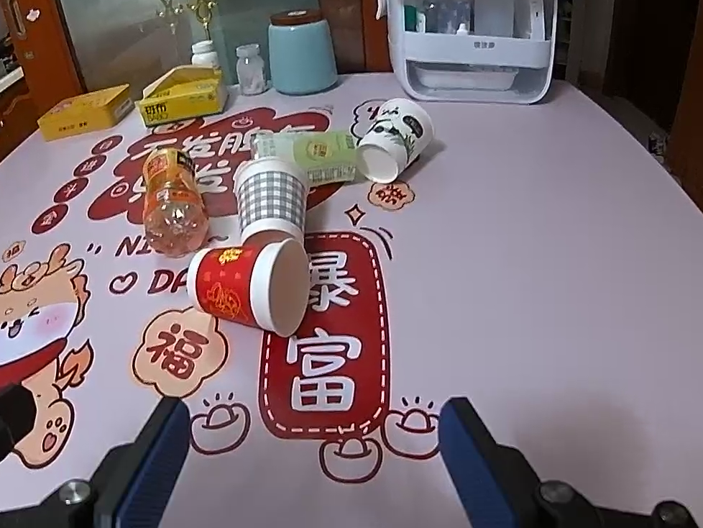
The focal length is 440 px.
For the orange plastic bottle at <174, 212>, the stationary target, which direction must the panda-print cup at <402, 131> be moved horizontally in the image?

left

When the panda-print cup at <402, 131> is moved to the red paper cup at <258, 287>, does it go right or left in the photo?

left

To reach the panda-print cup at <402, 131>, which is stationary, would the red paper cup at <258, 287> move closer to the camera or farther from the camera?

farther

